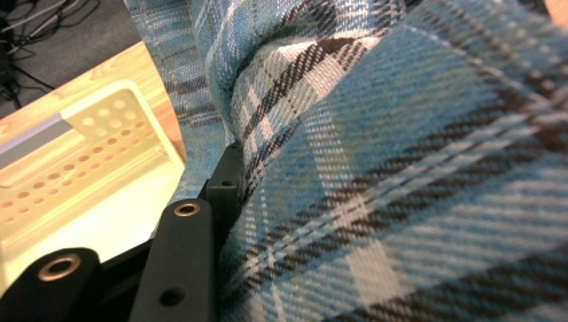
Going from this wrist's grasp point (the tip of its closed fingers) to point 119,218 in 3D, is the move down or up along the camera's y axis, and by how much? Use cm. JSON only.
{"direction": "down", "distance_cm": 4.8}

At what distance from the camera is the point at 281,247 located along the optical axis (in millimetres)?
62

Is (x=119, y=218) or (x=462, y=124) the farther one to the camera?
(x=119, y=218)

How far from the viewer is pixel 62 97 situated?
367 mm

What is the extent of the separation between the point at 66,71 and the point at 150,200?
1.412m

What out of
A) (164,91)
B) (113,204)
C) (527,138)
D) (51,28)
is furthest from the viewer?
(51,28)

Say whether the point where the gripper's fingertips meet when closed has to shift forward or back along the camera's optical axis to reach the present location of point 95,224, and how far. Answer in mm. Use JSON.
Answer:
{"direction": "forward", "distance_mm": 169}

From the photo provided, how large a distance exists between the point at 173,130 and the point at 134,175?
6.2 centimetres

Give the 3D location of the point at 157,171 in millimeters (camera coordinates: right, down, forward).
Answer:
(-131, 10, 299)

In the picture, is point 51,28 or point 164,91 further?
point 51,28

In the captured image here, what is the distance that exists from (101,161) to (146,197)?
0.054m

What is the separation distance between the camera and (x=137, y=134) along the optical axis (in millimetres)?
279

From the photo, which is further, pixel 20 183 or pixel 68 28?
pixel 68 28

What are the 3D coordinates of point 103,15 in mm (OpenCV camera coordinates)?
(-907, -733, 1449)

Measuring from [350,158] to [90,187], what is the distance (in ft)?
1.026

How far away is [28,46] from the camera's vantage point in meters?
1.395

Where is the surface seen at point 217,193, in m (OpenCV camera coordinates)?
(-0.021, 0.010, 0.090)

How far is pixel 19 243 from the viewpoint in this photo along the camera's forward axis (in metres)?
0.281

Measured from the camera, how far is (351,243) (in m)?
0.053

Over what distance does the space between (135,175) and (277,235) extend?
0.915 ft

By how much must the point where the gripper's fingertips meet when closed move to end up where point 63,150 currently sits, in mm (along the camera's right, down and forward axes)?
(-201, -16, 137)

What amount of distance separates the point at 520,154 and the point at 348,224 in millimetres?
28

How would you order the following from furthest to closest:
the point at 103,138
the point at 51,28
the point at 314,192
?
1. the point at 51,28
2. the point at 103,138
3. the point at 314,192

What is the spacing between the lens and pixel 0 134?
1.152ft

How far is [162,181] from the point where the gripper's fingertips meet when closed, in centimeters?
22.3

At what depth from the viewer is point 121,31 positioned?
138.4 cm

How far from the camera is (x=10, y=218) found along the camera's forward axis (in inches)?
10.53
